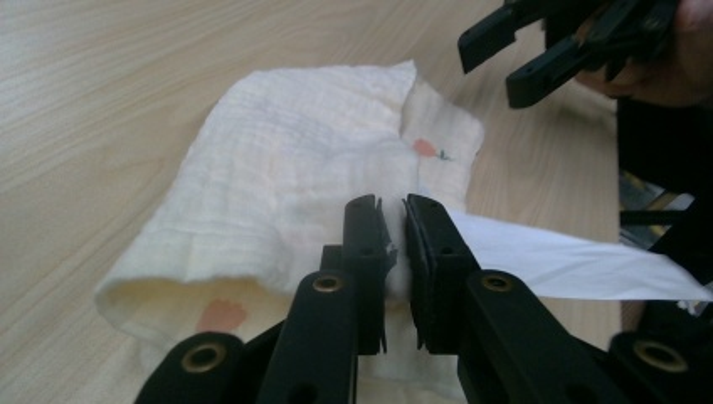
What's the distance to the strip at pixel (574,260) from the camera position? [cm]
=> Depth: 21.0 cm.
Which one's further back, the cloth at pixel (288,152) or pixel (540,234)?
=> Farther: pixel (540,234)
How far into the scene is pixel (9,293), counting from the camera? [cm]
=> I'd estimate 12.2 cm.
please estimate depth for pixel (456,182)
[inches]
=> Pixel (456,182) sits about 8.5 in away.
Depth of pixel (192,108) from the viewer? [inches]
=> Pixel (192,108) sits about 7.5 in away.
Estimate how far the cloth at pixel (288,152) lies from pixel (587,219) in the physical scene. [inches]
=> I'd say 7.7 in.
